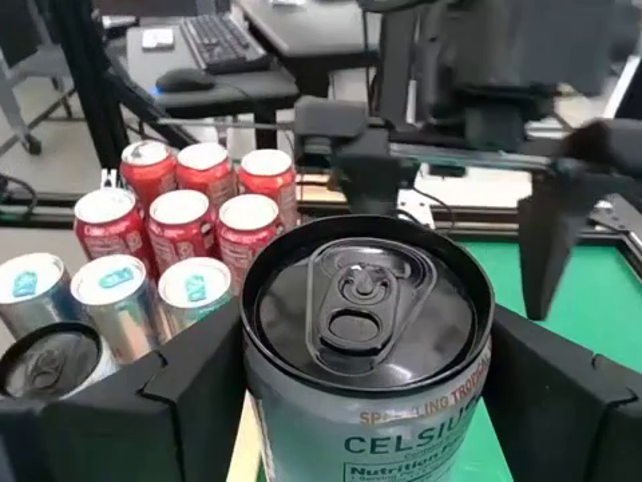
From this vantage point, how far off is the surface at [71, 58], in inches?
roughly 18.8 inches
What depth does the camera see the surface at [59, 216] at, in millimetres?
roughly 651 millimetres
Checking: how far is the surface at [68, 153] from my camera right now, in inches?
roughly 97.0 inches
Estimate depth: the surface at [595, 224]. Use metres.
roughly 0.662 metres
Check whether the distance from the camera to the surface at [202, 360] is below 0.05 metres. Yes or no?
no
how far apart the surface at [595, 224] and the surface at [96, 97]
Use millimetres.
roughly 719 millimetres
